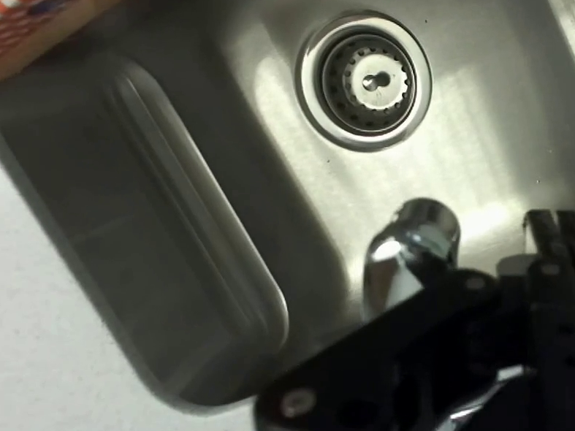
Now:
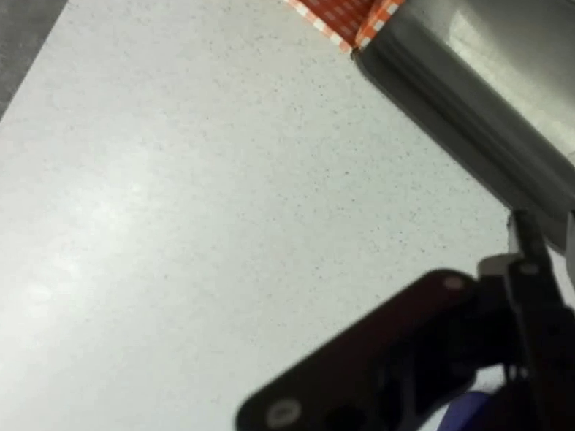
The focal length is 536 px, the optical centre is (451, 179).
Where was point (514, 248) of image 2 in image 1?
on the gripper
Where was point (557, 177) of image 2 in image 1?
[251, 290]
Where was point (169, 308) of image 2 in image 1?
out of view
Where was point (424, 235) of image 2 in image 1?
[19, 317]
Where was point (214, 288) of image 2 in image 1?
out of view
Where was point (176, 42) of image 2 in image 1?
out of view
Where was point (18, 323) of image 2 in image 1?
out of view
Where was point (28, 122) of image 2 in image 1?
out of view
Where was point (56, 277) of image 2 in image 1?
out of view
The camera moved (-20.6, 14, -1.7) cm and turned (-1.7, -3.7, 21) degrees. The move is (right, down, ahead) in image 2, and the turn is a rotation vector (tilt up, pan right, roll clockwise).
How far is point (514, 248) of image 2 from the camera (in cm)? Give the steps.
Same point in image 1: it moves with the camera, so can't triangulate
Depth by eye: about 15.0 cm
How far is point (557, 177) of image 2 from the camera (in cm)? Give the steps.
Same point in image 1: (251, 290)
Lens distortion: small
Corrected for the turn = (251, 290) rotated by (1.7, 3.7, -21) degrees = (338, 328)
Shift in x = 338 - 557 = -219 px
Pixels from centre = 338 - 451 = -113 px
Depth = (focal length * move right - pixels from centre * move ahead) / shift = (536 * (-20.6) - (-113) * (-1.7)) / (-219) = (-11041.6 - 192.1) / (-219) = -11233.7 / (-219) = 51.3 cm
